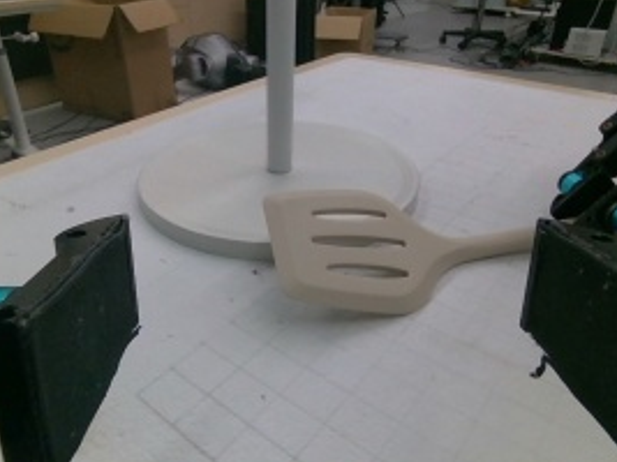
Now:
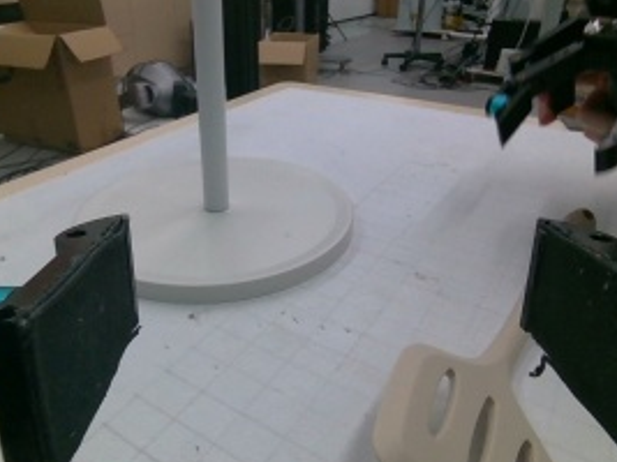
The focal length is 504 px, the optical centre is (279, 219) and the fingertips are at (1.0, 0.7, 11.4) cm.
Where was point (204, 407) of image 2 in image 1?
[269, 359]
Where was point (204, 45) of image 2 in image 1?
[277, 14]
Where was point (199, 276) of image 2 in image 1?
[263, 233]
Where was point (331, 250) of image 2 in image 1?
[397, 215]
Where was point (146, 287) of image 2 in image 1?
[210, 241]
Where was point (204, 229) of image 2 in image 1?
[266, 190]
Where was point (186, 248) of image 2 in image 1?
[248, 207]
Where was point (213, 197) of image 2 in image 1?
[276, 159]
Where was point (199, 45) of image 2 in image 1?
[272, 14]
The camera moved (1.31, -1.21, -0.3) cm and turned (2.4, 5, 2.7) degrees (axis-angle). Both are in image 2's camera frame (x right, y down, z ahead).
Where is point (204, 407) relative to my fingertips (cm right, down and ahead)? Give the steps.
Match in image 1: (269, 359)
Lens distortion: small
Corrected for the turn = (269, 359) rotated by (-2.4, -5, -2.7) degrees = (232, 384)
Disparity in x = 232 - 204 = 28 px
Pixels from centre = 232 - 279 = -47 px
Depth = (focal length * move right - pixels from centre * move ahead) / disparity = (504 * 1.31 - (-47) * (-0.3)) / 28 = (660.24 - 14.1) / 28 = 646.14 / 28 = 23.1 cm
Right of the camera = (x - centre x) * depth / focal length = (204 - 279) * 23.1 / 504 = -3.4 cm
Down from the camera = (y - centre y) * depth / focal length = (407 - 219) * 23.1 / 504 = 8.6 cm
Offset = (right, down, depth) - fingertips = (-3.4, 8.6, 23.1) - (1.0, 0.7, 11.4) = (-4.4, 7.9, 11.7) cm
Between the fingers? no
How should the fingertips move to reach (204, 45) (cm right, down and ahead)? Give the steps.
Match in image 1: (277, 14)
Lens distortion: small
Corrected for the turn = (277, 14) rotated by (-2.4, -5, -2.7) degrees = (224, 39)
Disparity in x = 224 - 204 = 20 px
Pixels from centre = 224 - 279 = -55 px
Depth = (focal length * move right - pixels from centre * move ahead) / disparity = (504 * 1.31 - (-55) * (-0.3)) / 20 = (660.24 - 16.5) / 20 = 643.74 / 20 = 32.2 cm
Right of the camera = (x - centre x) * depth / focal length = (204 - 279) * 32.2 / 504 = -4.8 cm
Down from the camera = (y - centre y) * depth / focal length = (45 - 219) * 32.2 / 504 = -11.1 cm
Offset = (right, down, depth) - fingertips = (-4.8, -11.1, 32.2) - (1.0, 0.7, 11.4) = (-5.8, -11.8, 20.8) cm
Between the fingers? no
